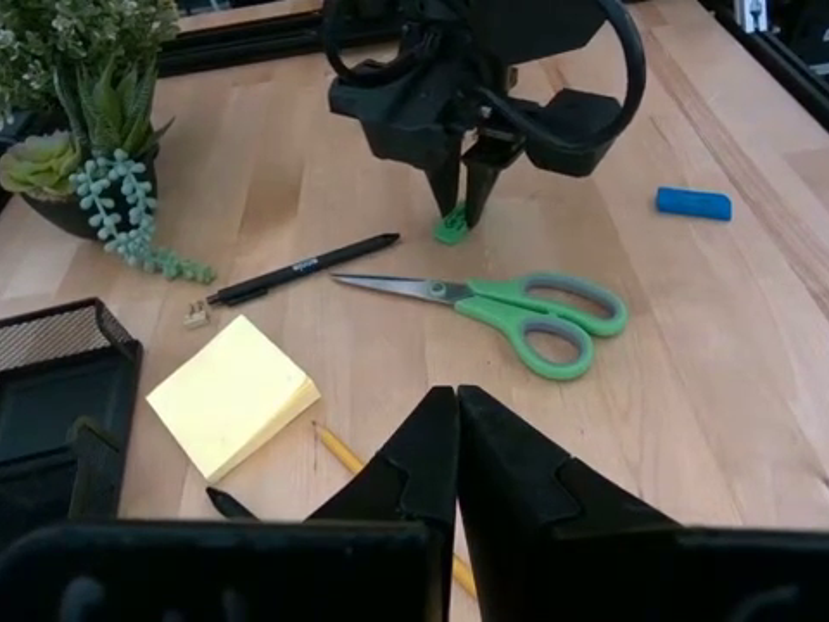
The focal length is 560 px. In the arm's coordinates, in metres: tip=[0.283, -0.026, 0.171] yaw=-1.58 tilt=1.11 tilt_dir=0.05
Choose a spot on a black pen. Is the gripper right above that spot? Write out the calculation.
Black pen: pixel (304, 270)
Going straight down, the gripper lands: below the picture
Error right in the picture ≈ -0.102 m
Error up in the picture ≈ 0.238 m
Picture right, in the arm's axes = (cos(yaw), sin(yaw)) = (cos(-1.58), sin(-1.58)) = (-0.009, -1.000)
Picture up, in the arm's axes = (-sin(yaw), cos(yaw)) = (1.000, -0.009)
Move = error right × picture right + error up × picture up = -0.102 × (-0.009, -1.000) + 0.238 × (1.000, -0.009) = (0.239, 0.100) m
Target = tip + move = (0.283, -0.026) + (0.239, 0.100) = (0.522, 0.074) m
Length of the move = √(0.239² + 0.100²) = 0.259 m
Lined up (within 0.02 m)? 0.259 ≥ 0.02, so no
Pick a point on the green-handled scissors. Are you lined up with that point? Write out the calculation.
Green-handled scissors: pixel (510, 310)
Going straight down, the gripper lands: below the picture
Error right in the picture ≈ 0.035 m
Error up in the picture ≈ 0.180 m
Picture right, in the arm's axes = (cos(yaw), sin(yaw)) = (cos(-1.58), sin(-1.58)) = (-0.009, -1.000)
Picture up, in the arm's axes = (-sin(yaw), cos(yaw)) = (1.000, -0.009)
Move = error right × picture right + error up × picture up = 0.035 × (-0.009, -1.000) + 0.180 × (1.000, -0.009) = (0.180, -0.037) m
Target = tip + move = (0.283, -0.026) + (0.180, -0.037) = (0.463, -0.063) m
Length of the move = √(0.180² + (-0.037)²) = 0.184 m
Lined up (within 0.02 m)? 0.184 ≥ 0.02, so no
